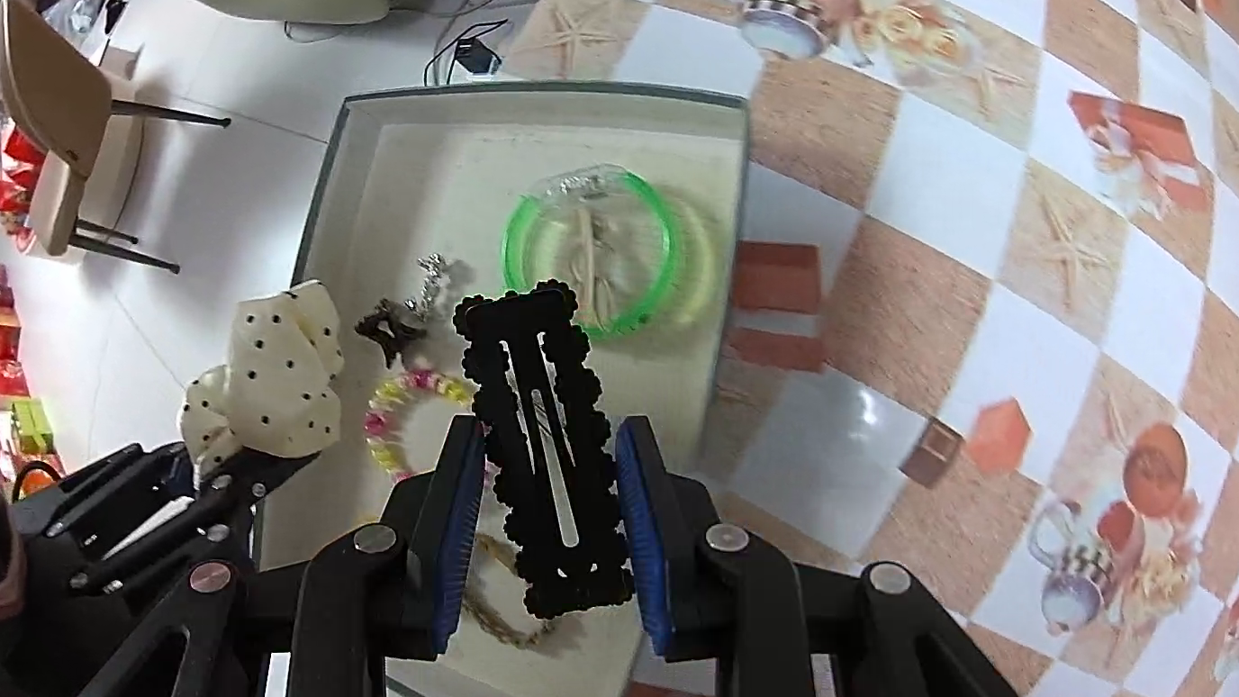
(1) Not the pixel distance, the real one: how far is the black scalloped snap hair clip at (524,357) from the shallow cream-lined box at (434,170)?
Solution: approximately 19.0 cm
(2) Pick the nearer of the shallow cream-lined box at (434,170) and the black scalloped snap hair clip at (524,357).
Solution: the black scalloped snap hair clip
